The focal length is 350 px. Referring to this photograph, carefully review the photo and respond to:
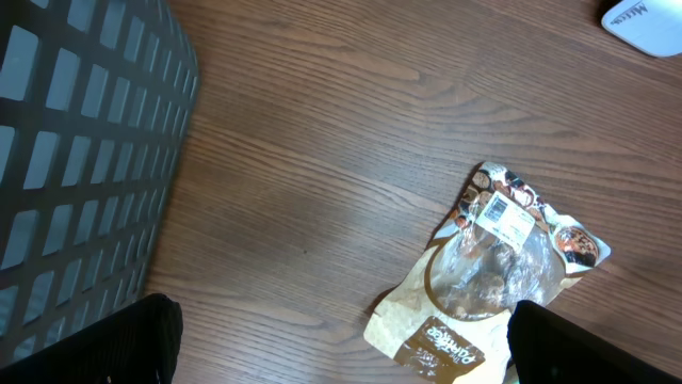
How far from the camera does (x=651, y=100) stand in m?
0.379

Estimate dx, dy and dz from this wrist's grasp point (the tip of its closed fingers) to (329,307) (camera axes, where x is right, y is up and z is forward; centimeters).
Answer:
(-1.3, -9.1, 28.3)

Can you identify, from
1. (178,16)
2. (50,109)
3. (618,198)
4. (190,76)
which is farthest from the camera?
(618,198)

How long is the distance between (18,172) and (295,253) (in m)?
0.255

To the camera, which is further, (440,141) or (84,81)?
(440,141)

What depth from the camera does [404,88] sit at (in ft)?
1.208

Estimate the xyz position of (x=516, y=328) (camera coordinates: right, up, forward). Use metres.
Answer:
(0.047, -0.037, 0.094)

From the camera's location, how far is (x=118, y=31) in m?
0.186

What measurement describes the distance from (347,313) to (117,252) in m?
0.229

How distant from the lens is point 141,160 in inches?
10.37

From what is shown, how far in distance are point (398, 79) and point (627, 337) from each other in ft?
1.286

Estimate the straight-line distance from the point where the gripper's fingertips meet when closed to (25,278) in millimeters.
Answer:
171

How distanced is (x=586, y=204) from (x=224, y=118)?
1.334ft

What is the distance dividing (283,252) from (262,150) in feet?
0.362

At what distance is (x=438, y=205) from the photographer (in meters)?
0.376

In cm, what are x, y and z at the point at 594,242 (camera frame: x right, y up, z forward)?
(26.3, -5.2, 35.8)

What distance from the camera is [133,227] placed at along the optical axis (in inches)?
11.43

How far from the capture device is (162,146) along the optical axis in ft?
0.983

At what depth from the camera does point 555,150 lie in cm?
37.8

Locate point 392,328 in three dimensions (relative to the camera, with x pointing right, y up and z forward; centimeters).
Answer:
(5.2, -13.9, 35.7)

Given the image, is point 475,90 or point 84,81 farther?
point 475,90

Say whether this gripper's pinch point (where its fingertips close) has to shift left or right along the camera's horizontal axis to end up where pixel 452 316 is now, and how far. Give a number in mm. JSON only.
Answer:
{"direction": "right", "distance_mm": 111}

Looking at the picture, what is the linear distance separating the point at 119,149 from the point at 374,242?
24.9 cm

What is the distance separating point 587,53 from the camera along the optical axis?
14.70 inches

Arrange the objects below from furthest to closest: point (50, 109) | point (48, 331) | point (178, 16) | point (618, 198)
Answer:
point (618, 198) > point (178, 16) > point (48, 331) > point (50, 109)

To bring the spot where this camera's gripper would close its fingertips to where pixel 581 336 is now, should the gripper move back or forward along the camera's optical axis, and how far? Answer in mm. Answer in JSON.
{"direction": "back", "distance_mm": 24}

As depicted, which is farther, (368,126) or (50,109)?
(368,126)
